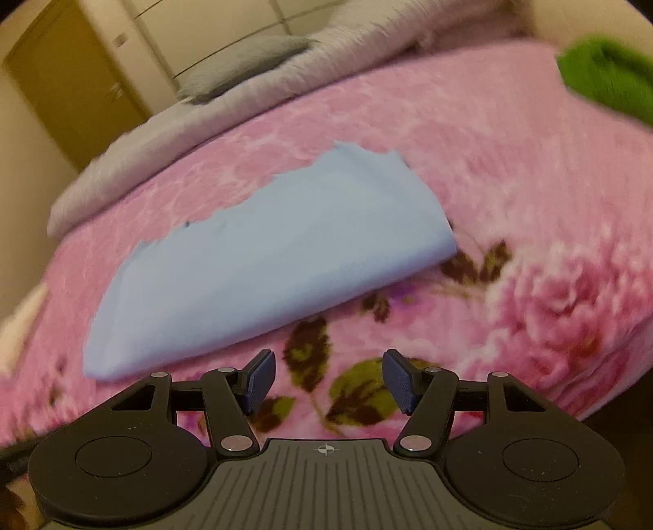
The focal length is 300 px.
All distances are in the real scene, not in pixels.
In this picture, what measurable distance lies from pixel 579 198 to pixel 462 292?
185 mm

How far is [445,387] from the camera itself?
0.08 metres

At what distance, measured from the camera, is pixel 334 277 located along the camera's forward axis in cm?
26.1

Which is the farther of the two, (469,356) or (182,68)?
(182,68)

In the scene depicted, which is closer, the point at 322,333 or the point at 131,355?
the point at 322,333

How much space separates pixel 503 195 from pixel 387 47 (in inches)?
26.63

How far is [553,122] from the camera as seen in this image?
32.5cm

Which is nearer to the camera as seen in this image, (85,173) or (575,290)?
(575,290)

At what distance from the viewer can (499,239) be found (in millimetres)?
233

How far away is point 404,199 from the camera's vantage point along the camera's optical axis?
0.29m

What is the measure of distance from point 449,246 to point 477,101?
39.7cm

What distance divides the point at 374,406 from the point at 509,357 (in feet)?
0.33

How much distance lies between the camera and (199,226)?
0.43 m

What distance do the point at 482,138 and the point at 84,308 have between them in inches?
31.13

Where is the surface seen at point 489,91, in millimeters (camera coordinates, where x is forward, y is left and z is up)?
(441, -314, 376)

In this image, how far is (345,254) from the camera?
0.28m

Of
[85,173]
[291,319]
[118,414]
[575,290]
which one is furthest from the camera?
[85,173]

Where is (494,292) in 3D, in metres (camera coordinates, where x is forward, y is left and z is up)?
(0.207, -0.126, -0.006)

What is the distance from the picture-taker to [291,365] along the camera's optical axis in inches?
9.26

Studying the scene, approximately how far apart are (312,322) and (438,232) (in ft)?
0.43

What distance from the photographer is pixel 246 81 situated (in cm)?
71.7

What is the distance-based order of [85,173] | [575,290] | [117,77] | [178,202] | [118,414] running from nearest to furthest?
[118,414], [575,290], [178,202], [85,173], [117,77]

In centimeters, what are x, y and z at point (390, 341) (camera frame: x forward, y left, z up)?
(21.9, -4.6, -4.2)
